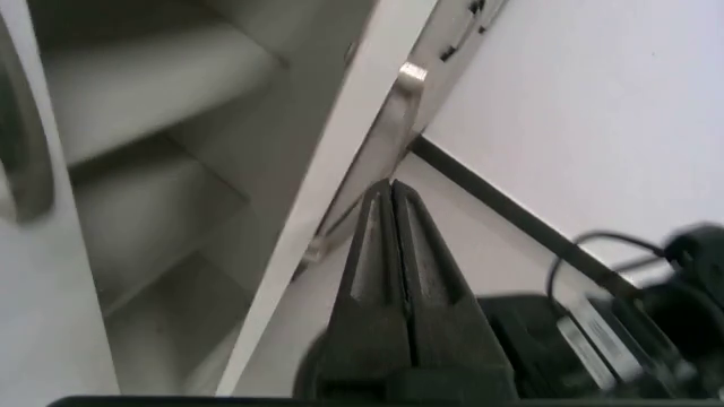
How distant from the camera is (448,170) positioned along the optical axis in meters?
1.041
